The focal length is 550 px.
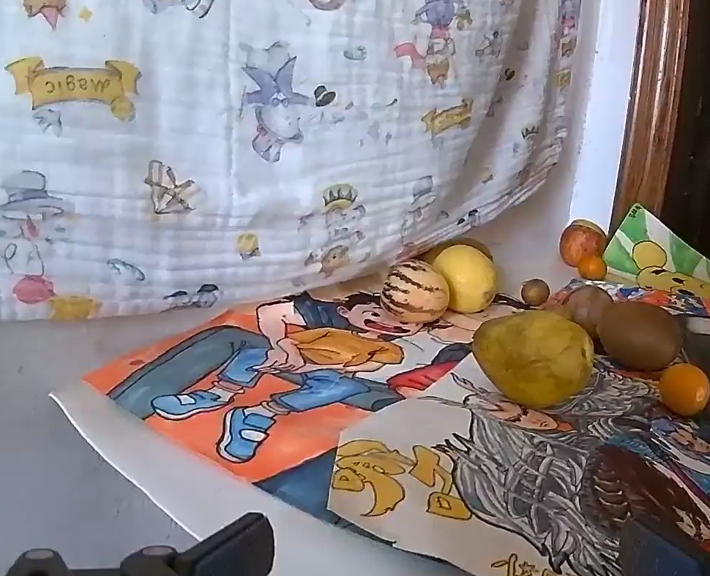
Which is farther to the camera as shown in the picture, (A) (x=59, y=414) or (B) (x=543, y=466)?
(A) (x=59, y=414)

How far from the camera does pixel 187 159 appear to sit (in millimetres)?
290

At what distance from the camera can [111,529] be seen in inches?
11.92

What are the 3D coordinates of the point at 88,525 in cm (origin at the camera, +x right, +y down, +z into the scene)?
(-17.6, 13.9, 29.2)

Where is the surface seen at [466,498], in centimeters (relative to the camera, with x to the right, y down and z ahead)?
(4.2, 8.0, 19.3)

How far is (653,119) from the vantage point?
69.4 centimetres

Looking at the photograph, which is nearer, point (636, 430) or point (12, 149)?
point (12, 149)

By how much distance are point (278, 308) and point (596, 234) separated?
19.22 inches

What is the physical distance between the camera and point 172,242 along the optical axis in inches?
11.62

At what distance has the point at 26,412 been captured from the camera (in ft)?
0.872

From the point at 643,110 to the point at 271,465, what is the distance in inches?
29.49

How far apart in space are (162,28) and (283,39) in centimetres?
8.2

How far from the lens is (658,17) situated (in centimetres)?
65.6

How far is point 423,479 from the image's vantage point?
0.204m

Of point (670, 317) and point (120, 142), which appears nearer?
point (120, 142)

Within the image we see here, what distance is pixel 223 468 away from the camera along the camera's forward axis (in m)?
0.221

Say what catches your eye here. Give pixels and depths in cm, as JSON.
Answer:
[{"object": "striped melon", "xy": [415, 291], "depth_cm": 39.7}]

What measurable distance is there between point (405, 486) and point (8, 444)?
9.07 inches
